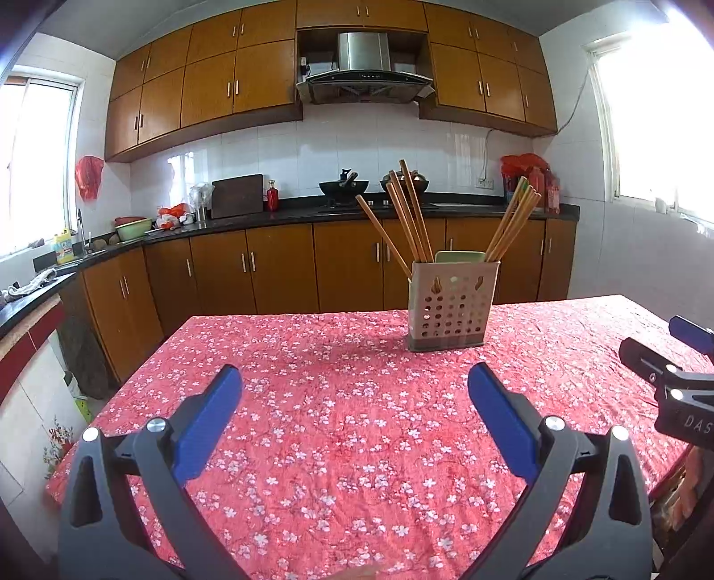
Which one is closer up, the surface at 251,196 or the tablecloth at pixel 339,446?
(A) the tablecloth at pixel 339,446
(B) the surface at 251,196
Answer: A
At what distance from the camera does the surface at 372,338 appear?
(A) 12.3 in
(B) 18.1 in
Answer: B
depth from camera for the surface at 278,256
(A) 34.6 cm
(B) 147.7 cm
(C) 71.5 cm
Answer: B
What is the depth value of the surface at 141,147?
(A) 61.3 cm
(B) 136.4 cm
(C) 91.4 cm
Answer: B
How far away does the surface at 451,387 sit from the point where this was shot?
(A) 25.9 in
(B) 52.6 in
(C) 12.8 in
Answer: C
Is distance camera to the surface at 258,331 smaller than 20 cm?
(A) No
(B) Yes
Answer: A
